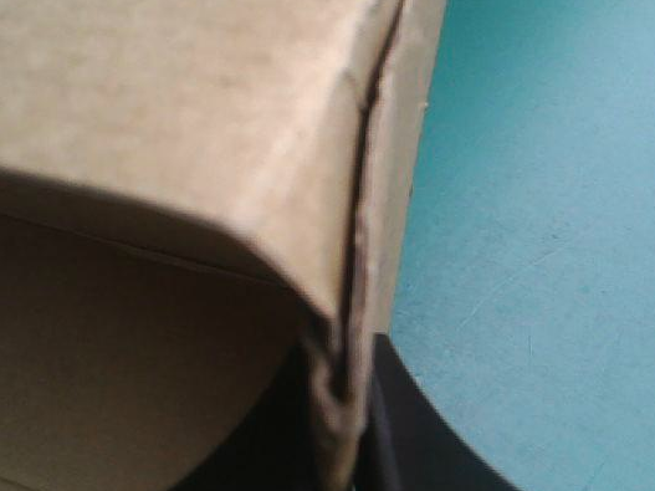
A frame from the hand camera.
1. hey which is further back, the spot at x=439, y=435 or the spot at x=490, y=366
the spot at x=490, y=366
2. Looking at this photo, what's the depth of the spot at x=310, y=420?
88 mm
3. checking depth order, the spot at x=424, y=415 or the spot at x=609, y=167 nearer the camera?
the spot at x=424, y=415
